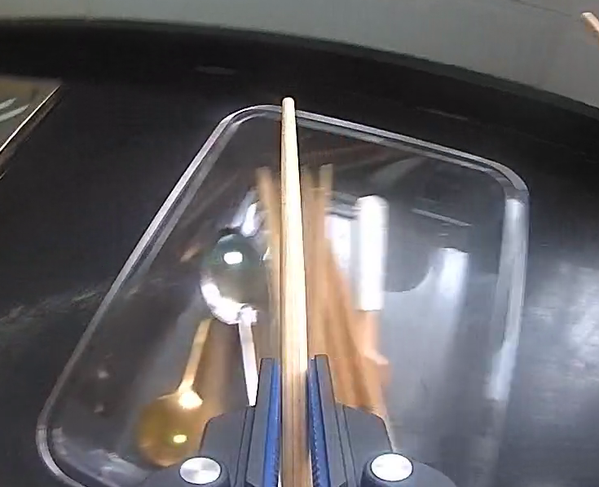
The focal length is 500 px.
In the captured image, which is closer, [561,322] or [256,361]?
[256,361]

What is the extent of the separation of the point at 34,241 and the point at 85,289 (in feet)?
0.222

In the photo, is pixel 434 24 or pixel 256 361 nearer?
pixel 256 361

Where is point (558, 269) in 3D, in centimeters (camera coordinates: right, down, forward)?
(18.4, 1.8, 32.2)

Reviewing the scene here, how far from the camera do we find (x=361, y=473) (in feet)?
0.264

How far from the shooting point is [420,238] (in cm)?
33.4

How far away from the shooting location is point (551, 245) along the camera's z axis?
1.099ft

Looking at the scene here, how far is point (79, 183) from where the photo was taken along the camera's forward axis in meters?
0.369

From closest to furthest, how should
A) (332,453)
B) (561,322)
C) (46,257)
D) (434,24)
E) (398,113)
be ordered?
(332,453) < (561,322) < (46,257) < (434,24) < (398,113)

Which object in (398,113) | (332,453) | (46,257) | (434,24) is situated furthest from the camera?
(398,113)

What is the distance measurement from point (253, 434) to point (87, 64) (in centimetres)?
49.4

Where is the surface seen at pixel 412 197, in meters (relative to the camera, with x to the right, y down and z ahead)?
(0.080, -0.032, 0.348)

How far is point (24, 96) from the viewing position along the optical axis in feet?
1.430

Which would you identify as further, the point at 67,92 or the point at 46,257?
the point at 67,92

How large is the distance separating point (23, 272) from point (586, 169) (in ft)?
1.510

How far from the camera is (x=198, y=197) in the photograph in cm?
30.8

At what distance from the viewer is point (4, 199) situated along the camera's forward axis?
0.359 metres

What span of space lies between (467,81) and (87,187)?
1.054 ft

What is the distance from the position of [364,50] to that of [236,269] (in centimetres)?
24.0

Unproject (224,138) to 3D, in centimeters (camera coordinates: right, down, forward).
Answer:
(-5.0, -7.1, 33.1)

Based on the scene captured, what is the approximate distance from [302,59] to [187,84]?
0.110 metres

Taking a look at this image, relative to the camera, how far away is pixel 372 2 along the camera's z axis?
0.373m

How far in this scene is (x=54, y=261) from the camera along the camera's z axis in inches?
12.75
